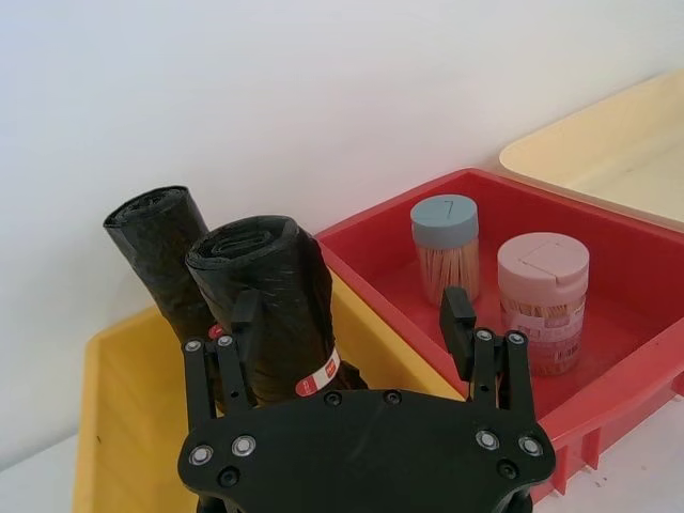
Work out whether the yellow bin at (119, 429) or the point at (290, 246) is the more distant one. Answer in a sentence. Checking the yellow bin at (119, 429) against the point at (290, 246), the farther from the camera turns out to be the yellow bin at (119, 429).
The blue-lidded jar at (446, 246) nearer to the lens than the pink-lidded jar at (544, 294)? No.
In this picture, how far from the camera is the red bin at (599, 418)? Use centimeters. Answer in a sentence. The red bin at (599, 418) is at a depth of 17.5 cm.
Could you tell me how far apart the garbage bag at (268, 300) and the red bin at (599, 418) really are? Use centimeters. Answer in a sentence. Taking depth into account, the garbage bag at (268, 300) and the red bin at (599, 418) are 14.6 cm apart.
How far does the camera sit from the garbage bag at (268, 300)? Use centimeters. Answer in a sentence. In this image, the depth of the garbage bag at (268, 300) is roughly 16.6 cm.
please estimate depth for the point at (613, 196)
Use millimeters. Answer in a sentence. The point at (613, 196) lies at roughly 443 mm from the camera.
